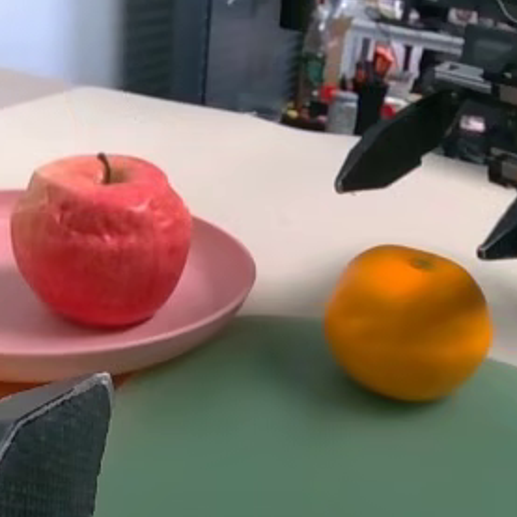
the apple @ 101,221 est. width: 74 mm
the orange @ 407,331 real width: 70 mm
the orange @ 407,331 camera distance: 296 mm
